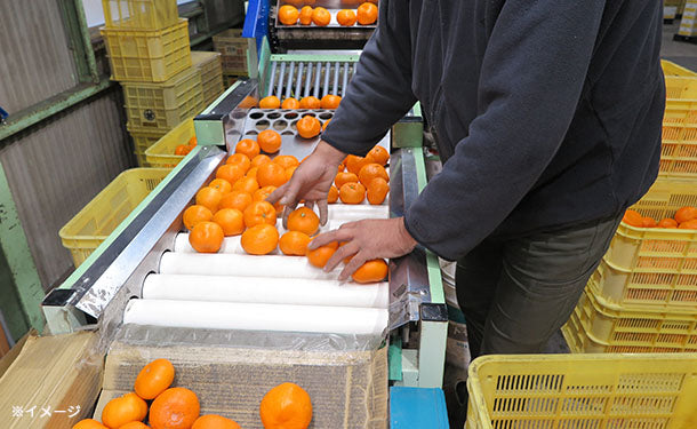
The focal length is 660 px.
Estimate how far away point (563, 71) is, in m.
0.926
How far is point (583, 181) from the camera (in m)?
1.155
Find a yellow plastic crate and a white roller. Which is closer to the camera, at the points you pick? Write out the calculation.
Yellow plastic crate: at (109, 211), depth ~ 203.9 cm
White roller: at (256, 316), depth ~ 119.9 cm
Depths: 119.9 < 203.9
Closer: white roller
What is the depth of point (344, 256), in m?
1.211
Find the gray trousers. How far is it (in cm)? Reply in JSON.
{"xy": [527, 286], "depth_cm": 129.5}
